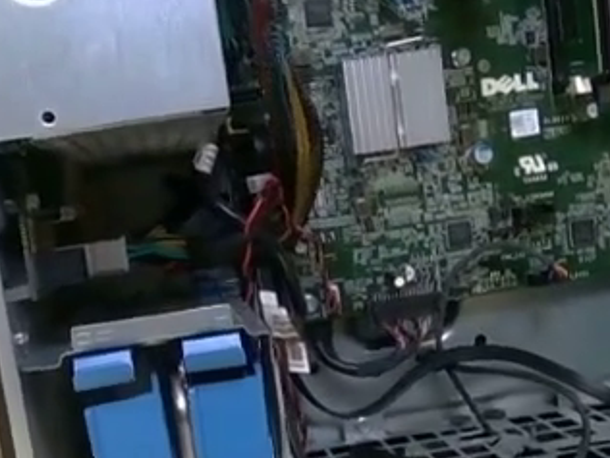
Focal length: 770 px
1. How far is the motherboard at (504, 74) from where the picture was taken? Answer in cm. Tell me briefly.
The camera is 36.6 centimetres from the motherboard at (504, 74).
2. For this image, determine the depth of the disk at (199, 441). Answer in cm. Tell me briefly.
Maybe 20.6 centimetres.
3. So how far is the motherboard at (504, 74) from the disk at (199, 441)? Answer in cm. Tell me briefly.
Just about 23.5 centimetres.
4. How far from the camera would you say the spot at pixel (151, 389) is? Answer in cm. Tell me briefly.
The camera is 20.5 centimetres from the spot at pixel (151, 389).
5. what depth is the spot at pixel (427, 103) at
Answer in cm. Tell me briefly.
About 35.2 centimetres.
